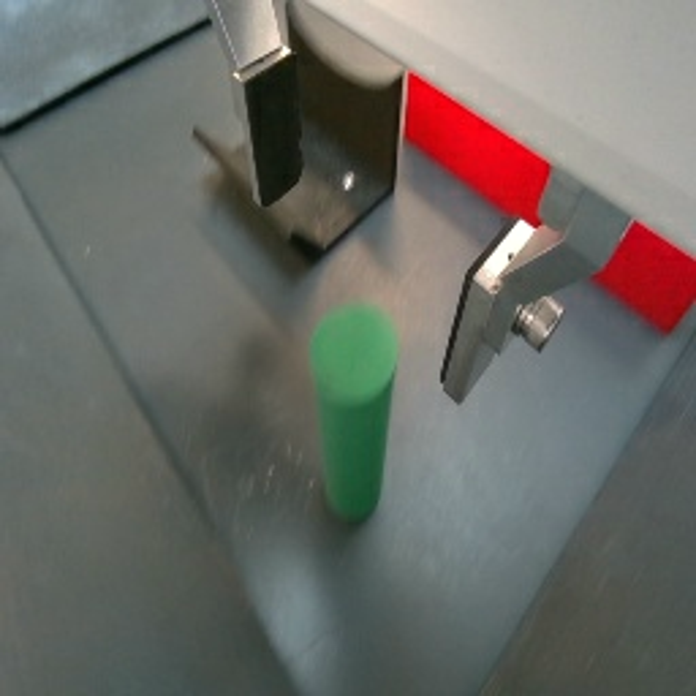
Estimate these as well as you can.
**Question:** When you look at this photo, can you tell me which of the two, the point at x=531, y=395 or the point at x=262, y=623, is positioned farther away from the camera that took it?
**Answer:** Of the point at x=531, y=395 and the point at x=262, y=623, the one sitting further away is the point at x=531, y=395.

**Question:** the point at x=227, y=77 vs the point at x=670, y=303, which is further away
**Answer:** Between the point at x=227, y=77 and the point at x=670, y=303, the more distant from the lens is the point at x=227, y=77.

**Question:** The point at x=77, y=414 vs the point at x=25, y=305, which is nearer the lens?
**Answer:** Measured from the camera, the closer of the point at x=77, y=414 and the point at x=25, y=305 is the point at x=77, y=414.

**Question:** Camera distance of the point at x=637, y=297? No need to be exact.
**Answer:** The z-distance from the camera to the point at x=637, y=297 is 0.28 metres.

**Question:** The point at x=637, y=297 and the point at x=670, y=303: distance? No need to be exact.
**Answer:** The segment joining the point at x=637, y=297 and the point at x=670, y=303 has a length of 0.02 metres.

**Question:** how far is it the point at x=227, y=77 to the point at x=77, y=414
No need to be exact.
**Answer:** As the crow flies, the point at x=227, y=77 to the point at x=77, y=414 is 0.31 metres.

